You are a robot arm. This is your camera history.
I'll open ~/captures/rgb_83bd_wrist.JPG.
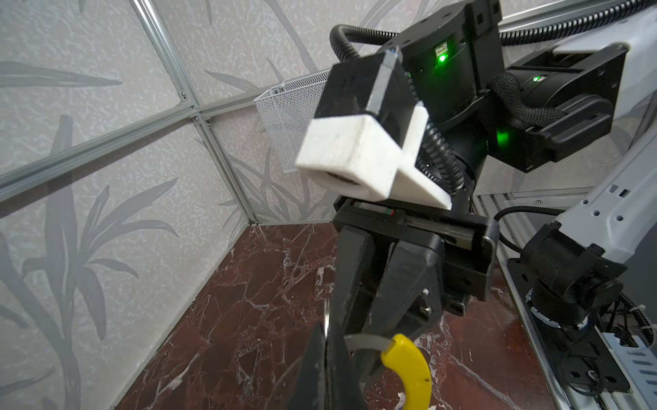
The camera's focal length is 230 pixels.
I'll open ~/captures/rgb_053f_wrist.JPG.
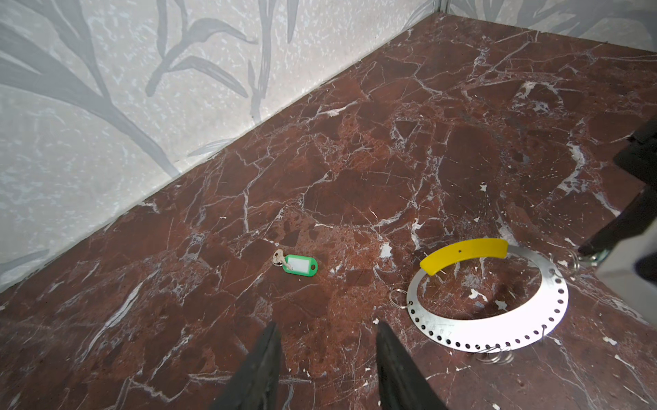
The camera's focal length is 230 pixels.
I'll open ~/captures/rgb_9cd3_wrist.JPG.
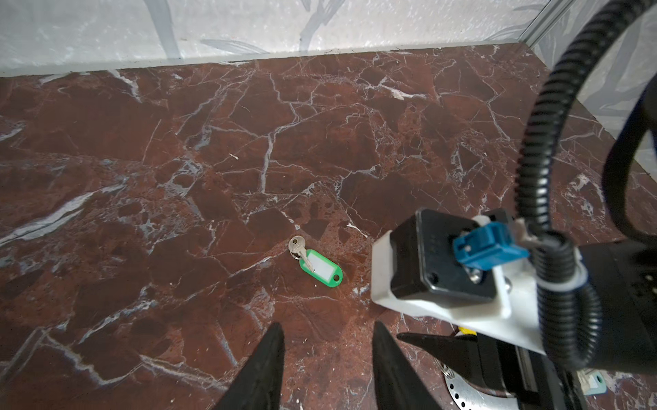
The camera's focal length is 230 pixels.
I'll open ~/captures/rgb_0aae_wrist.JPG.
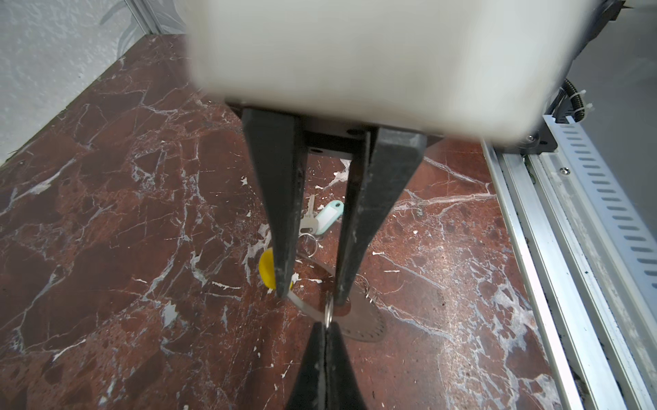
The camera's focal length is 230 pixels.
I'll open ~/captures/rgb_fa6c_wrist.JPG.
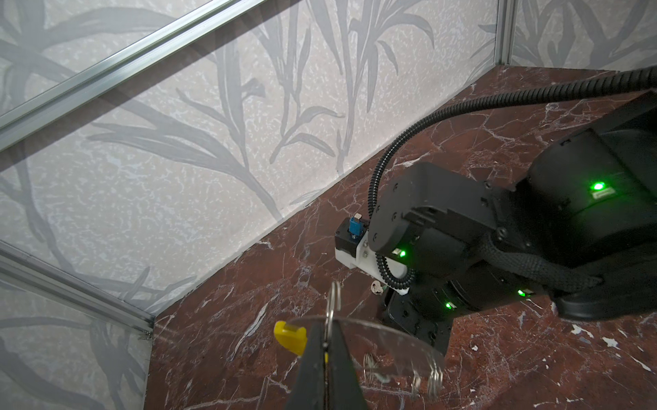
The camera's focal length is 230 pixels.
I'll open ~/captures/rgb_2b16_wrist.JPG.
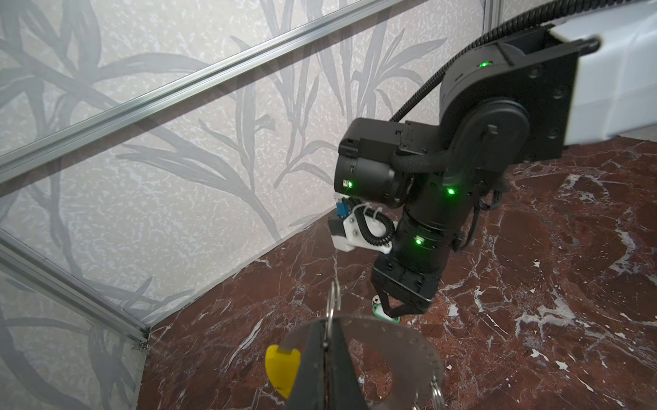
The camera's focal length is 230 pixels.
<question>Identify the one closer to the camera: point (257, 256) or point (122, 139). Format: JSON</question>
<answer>{"value": "point (122, 139)"}</answer>
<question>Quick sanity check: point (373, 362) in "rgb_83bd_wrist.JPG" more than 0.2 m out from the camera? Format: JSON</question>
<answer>{"value": false}</answer>
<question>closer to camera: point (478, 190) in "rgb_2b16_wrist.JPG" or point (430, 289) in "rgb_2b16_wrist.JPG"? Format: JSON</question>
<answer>{"value": "point (478, 190) in \"rgb_2b16_wrist.JPG\""}</answer>
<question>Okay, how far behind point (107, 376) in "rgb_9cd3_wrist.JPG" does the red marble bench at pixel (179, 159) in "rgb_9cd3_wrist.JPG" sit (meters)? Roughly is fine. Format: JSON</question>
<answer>{"value_m": 0.08}</answer>
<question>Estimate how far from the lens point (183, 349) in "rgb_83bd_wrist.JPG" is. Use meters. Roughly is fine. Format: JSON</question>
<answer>{"value_m": 0.50}</answer>
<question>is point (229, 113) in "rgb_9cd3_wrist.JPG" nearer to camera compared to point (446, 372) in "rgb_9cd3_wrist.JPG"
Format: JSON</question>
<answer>{"value": false}</answer>
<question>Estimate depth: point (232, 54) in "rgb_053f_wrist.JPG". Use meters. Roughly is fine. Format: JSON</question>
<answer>{"value_m": 0.43}</answer>
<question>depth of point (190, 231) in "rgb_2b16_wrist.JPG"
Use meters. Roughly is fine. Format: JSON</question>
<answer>{"value_m": 0.54}</answer>
